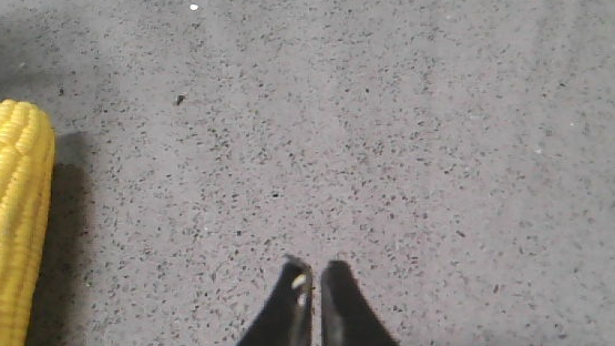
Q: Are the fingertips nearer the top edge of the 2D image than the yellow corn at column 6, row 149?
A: no
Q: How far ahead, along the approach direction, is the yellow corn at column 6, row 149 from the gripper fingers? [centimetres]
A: about 14.1 cm
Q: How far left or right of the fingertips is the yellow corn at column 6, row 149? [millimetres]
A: 142 mm to the left
